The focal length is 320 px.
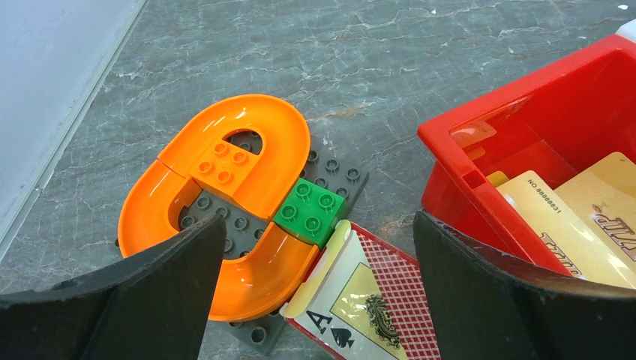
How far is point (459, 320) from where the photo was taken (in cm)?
10.1

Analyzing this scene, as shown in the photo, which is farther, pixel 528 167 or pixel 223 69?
pixel 223 69

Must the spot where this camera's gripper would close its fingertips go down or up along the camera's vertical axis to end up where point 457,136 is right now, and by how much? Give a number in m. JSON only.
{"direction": "up", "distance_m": 0.039}

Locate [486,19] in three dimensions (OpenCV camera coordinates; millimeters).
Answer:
(146, -144, 288)

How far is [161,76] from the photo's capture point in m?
0.30

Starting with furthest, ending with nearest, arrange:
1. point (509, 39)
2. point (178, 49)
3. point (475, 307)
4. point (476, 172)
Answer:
point (178, 49) → point (509, 39) → point (476, 172) → point (475, 307)

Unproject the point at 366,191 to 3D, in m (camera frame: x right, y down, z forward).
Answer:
(0.029, 0.007, 0.220)

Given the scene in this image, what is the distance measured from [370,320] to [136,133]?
0.773 feet

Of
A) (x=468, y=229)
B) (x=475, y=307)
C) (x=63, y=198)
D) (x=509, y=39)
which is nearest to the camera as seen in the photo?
(x=475, y=307)

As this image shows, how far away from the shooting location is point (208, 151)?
0.701ft

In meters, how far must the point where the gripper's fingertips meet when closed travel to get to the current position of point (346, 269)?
0.04

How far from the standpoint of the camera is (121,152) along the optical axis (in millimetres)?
261

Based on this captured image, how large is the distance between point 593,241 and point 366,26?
243 mm

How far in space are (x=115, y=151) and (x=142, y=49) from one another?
0.12 metres

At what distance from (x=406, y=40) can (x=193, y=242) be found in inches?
10.11

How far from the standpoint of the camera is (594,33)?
0.27 meters

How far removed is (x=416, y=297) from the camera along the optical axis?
0.17 m

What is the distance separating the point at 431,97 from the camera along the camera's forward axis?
0.829ft

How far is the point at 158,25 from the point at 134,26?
2.9 cm

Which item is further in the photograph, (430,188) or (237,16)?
(237,16)

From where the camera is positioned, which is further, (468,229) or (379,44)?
(379,44)

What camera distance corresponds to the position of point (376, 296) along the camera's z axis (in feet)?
0.55

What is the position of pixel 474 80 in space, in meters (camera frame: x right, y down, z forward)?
(0.120, -0.080, 0.256)

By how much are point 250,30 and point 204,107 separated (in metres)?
0.10

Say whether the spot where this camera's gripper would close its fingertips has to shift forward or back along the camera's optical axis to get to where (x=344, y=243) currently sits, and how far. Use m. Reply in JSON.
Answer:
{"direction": "forward", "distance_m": 0.031}

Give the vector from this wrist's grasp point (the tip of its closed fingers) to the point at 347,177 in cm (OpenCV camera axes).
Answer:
(1.8, -2.1, 6.3)

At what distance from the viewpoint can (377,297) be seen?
16.8 centimetres
